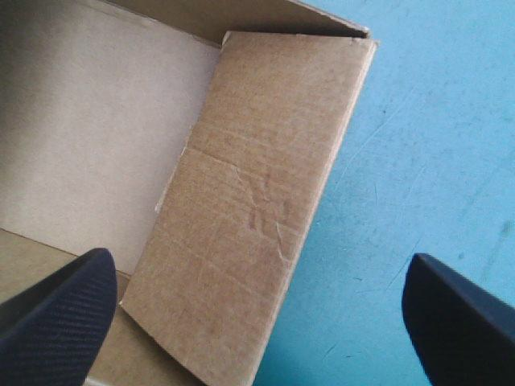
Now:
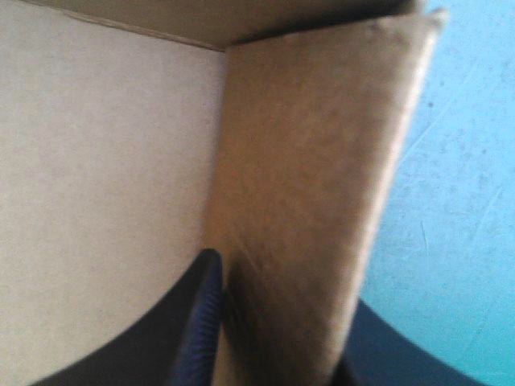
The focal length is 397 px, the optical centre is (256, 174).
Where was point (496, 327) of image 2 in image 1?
hidden
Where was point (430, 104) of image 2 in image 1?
[384, 112]
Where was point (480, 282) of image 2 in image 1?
[410, 226]
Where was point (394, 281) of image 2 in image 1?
[355, 219]
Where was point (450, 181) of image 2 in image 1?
[393, 159]
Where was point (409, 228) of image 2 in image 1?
[367, 186]
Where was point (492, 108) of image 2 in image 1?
[421, 118]
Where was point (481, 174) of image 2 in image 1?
[412, 156]
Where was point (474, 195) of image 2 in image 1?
[408, 169]
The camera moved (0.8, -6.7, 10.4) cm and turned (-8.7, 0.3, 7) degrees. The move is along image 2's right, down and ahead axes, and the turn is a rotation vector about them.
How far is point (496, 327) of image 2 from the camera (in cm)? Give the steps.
In image 1: hidden, so can't triangulate
Depth by eye ≈ 18.3 cm
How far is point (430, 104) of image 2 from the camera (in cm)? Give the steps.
In image 1: (384, 112)
Lens distortion: small
With the camera's turn undone = (384, 112) rotated by (8.7, -0.3, -7) degrees = (374, 33)
Disparity in y = 33 − 104 = -71 px
Pixels from centre = 33 − 174 = -141 px
Depth = (focal length × move down − pixels from centre × move ahead) ÷ disparity = (397 × (-6.7) − (-141) × 10.4) ÷ (-71) = (-2659.9 − (-1466.4)) ÷ (-71) = -1193.5 ÷ (-71) = 16.8 cm
